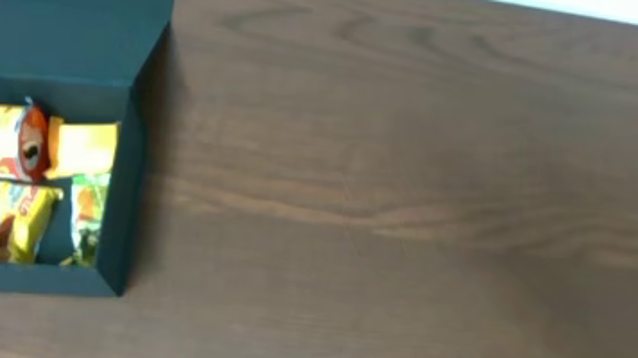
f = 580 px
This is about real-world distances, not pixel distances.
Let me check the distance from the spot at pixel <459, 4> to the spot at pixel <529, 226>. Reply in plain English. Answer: ~12.2 inches
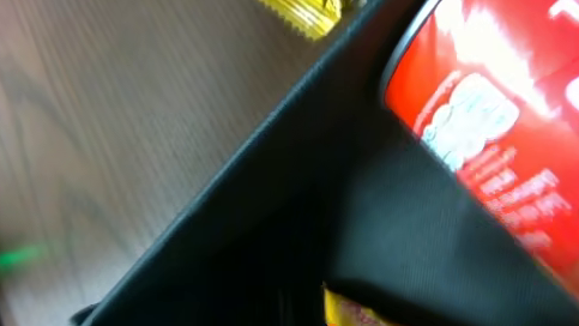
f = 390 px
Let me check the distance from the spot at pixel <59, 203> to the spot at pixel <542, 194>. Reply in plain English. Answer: ~10.5 inches
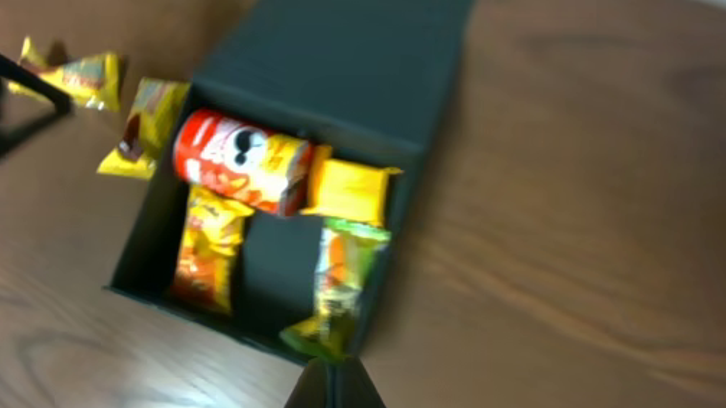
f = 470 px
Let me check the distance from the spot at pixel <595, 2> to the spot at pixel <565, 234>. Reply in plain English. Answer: ~9.2 inches
